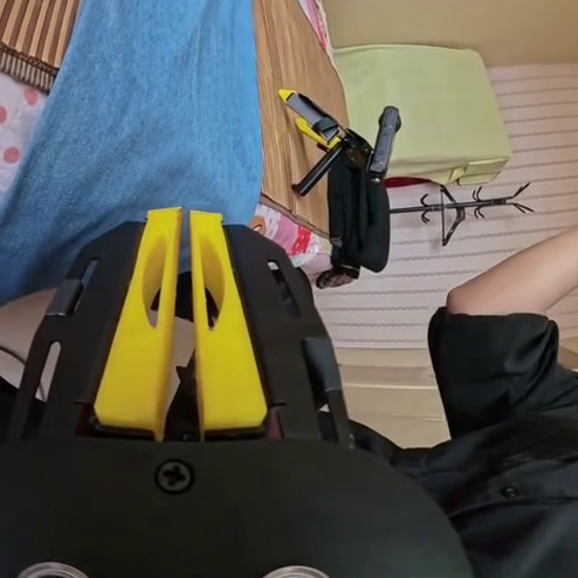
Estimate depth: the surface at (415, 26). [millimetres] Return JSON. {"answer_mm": 1660}
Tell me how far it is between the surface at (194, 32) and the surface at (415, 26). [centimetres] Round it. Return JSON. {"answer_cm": 220}
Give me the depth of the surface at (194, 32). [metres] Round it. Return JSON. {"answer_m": 0.23}
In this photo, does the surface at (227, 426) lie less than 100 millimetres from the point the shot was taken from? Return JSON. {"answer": true}
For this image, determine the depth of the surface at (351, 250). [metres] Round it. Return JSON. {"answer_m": 0.90}
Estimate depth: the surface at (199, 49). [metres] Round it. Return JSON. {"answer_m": 0.25}
